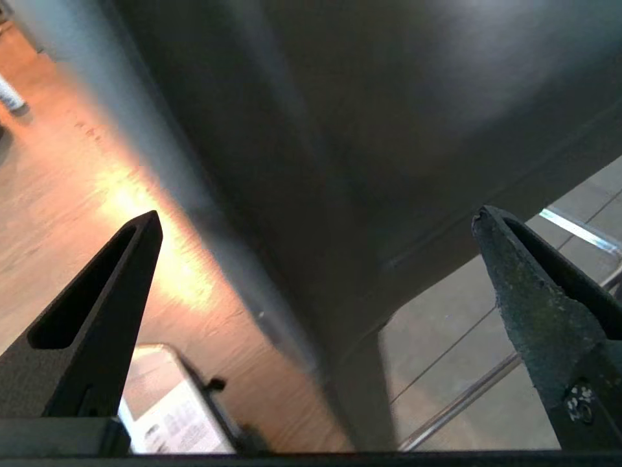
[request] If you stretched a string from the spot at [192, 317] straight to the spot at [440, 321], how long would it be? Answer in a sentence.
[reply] The Euclidean distance from the spot at [192, 317] to the spot at [440, 321] measures 49.3 cm.
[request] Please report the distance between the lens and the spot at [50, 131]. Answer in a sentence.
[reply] Measured from the camera, the spot at [50, 131] is 159.5 cm away.
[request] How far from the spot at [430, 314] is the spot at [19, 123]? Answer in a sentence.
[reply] As the crow flies, the spot at [19, 123] to the spot at [430, 314] is 191.2 cm.
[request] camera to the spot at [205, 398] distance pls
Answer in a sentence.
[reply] The spot at [205, 398] appears at a camera distance of 51.0 cm.
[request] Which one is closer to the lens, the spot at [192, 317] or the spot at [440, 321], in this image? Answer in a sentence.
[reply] In the comparison between the spot at [192, 317] and the spot at [440, 321], the closer to the camera is the spot at [440, 321].
